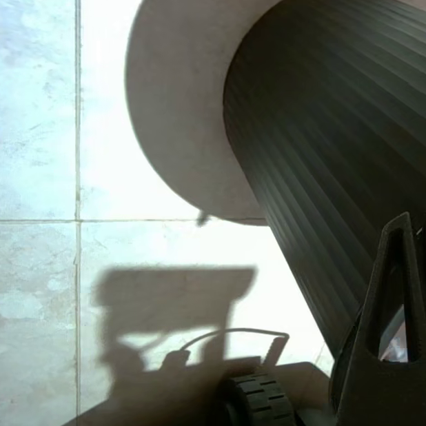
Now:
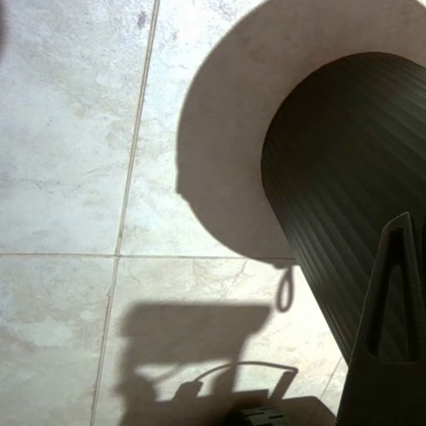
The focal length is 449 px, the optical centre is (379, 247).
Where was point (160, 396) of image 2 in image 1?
[147, 366]
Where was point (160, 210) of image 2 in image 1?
[119, 169]
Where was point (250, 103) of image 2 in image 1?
[203, 46]
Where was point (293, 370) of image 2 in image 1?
[285, 336]
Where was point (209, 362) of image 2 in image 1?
[195, 329]
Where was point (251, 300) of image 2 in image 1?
[232, 263]
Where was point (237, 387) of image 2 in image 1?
[228, 354]
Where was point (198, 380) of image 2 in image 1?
[185, 348]
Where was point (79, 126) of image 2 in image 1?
[11, 76]
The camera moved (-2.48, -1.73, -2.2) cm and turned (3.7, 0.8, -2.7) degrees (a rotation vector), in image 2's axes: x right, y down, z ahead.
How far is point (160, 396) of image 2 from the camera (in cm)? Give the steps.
Same point in image 1: (147, 366)
Lens distortion: small
Corrected for the turn = (147, 366) rotated by (-3.7, -0.8, 2.7) degrees = (128, 387)
Parallax in x = 128 - 160 = -32 px
Pixels from centre = 128 - 379 = -251 px
Depth = (focal length * move right - pixels from centre * move ahead) / parallax = (449 * (-2.48) - (-251) * (-2.2)) / (-32) = (-1113.52 - 552.2) / (-32) = -1665.72 / (-32) = 52.1 cm
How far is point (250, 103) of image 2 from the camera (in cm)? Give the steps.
Same point in image 1: (203, 46)
Lens distortion: small
Corrected for the turn = (203, 46) rotated by (-3.7, -0.8, 2.7) degrees = (209, 71)
Parallax in x = 209 - 250 = -41 px
Pixels from centre = 209 - 379 = -170 px
Depth = (focal length * move right - pixels from centre * move ahead) / parallax = (449 * (-2.48) - (-170) * (-2.2)) / (-41) = (-1113.52 - 374) / (-41) = -1487.52 / (-41) = 36.3 cm
